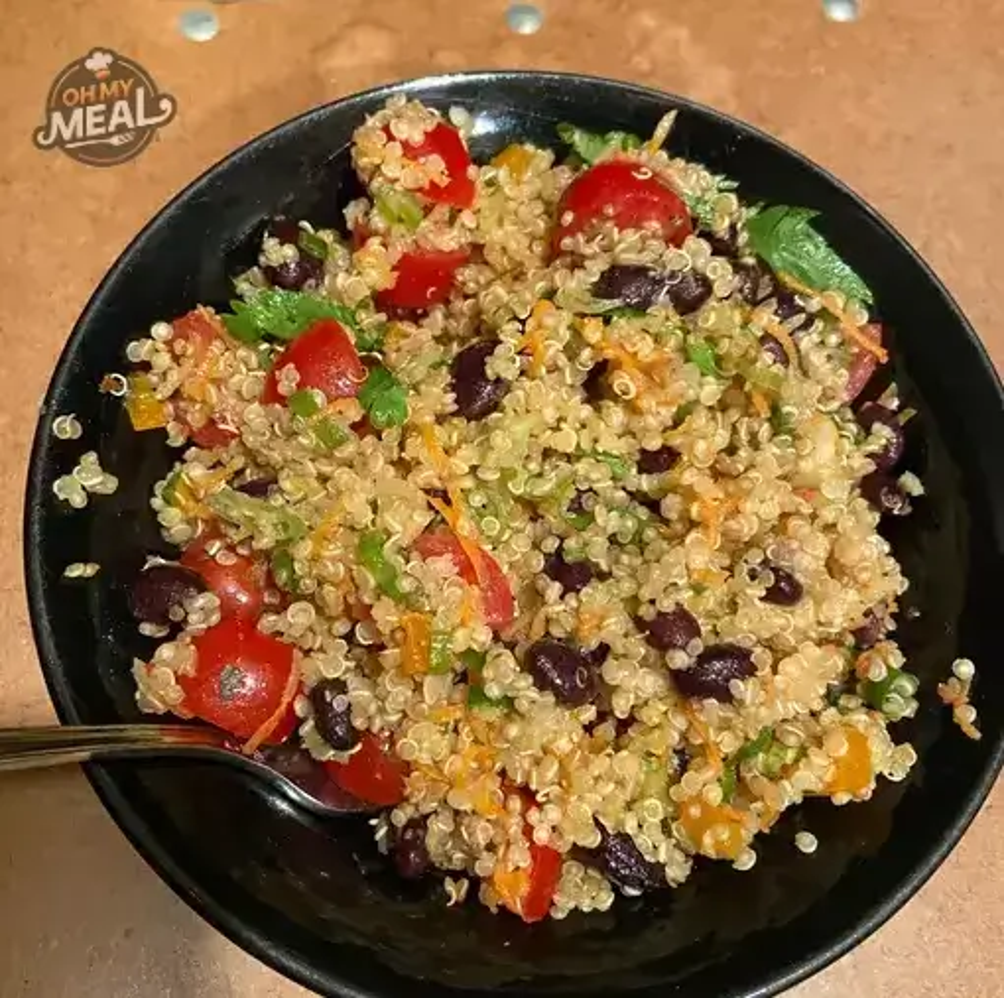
What's the range from the camera to the spot at pixel column 508, row 123? Round it. Answer: 0.36 metres
Estimate how far from the lens the red tomato piece near column 623, row 201 is. Round it. Answer: 0.34 metres
the depth at the black bean near column 715, row 672? Round it. Answer: 0.31 metres
